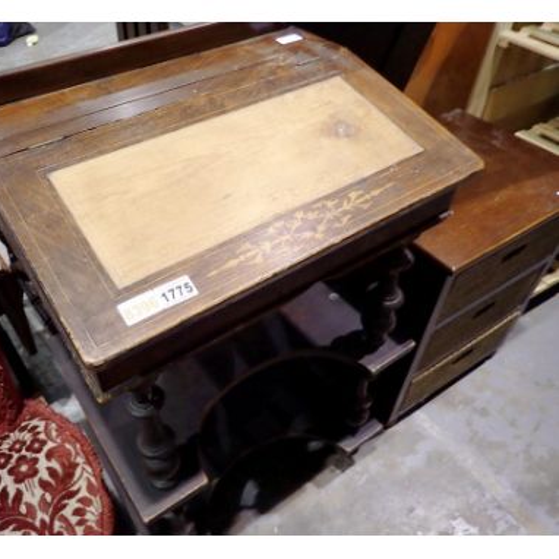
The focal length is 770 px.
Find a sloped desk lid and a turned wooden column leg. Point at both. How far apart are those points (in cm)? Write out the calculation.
Sloped desk lid: pixel (205, 183), depth ≈ 95.0 cm
Turned wooden column leg: pixel (154, 435), depth ≈ 103.6 cm
Gap across the image ≈ 33.7 cm
Depth gap = 103.6 − 95.0 = 8.6 cm
Straight-line distance = √(gap across the image² + depth gap²) = √(33.7² + 8.6²) = 34.8 cm
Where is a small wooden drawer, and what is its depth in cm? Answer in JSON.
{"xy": [477, 319], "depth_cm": 139.0}
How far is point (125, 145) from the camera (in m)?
0.979
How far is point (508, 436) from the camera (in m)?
1.522
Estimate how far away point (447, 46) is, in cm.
143.4
